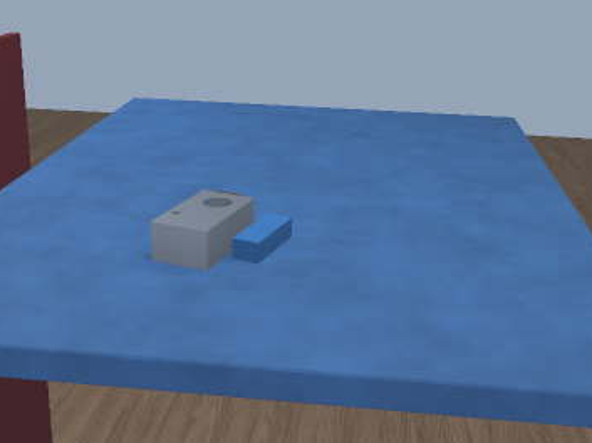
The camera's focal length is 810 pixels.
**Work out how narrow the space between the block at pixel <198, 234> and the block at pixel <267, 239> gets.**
0.8 centimeters

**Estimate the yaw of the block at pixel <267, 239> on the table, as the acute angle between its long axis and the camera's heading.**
23 degrees

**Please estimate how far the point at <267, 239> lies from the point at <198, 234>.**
7.8 centimeters

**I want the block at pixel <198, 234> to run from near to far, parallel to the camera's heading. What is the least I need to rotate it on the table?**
21 degrees

